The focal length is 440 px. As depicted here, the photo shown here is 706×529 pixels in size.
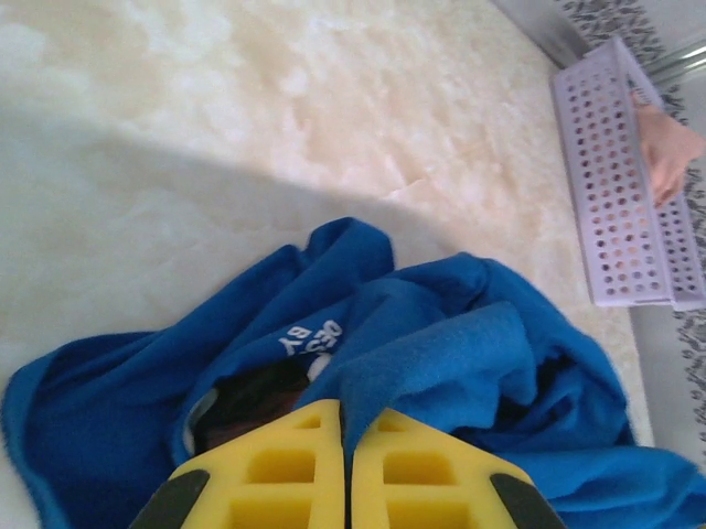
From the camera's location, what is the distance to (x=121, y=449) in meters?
0.149

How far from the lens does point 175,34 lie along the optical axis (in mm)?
204

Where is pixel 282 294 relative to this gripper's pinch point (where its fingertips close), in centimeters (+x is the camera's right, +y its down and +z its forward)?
(-2.7, -2.3, 9.0)

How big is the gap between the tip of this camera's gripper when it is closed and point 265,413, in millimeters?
82

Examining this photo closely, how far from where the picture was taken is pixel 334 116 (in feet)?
0.885

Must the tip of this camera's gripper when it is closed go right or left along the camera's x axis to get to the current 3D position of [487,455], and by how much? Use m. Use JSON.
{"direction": "right", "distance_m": 0.022}

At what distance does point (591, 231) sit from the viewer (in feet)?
1.730

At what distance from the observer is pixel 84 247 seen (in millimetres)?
161

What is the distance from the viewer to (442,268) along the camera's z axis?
209mm

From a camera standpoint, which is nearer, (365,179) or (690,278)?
(365,179)

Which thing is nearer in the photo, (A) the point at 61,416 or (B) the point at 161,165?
(A) the point at 61,416

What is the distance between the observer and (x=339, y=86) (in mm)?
278

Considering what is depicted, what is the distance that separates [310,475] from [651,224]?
0.539 metres

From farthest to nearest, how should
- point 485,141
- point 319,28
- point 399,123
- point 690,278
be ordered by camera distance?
point 690,278 → point 485,141 → point 399,123 → point 319,28

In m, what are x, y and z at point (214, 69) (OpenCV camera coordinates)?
(-0.065, -0.099, 0.215)

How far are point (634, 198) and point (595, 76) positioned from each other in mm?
161

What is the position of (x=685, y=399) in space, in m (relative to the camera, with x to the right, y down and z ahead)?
(0.512, 0.198, 0.647)

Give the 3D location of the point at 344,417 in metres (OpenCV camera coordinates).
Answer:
(0.000, 0.029, 0.083)

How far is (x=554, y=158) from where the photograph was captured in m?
0.530

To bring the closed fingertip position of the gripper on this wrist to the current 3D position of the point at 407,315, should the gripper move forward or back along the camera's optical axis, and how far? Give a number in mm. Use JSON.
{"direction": "forward", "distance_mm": 79}

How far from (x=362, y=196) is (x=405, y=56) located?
0.143 m

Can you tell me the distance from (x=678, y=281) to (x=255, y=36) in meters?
0.707

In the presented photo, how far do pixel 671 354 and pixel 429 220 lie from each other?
585 millimetres

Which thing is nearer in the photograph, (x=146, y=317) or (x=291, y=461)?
(x=291, y=461)

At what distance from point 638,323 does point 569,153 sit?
33.7 centimetres

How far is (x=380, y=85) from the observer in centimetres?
30.9

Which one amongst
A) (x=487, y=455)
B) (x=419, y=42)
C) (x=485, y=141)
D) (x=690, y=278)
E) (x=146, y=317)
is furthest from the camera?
(x=690, y=278)
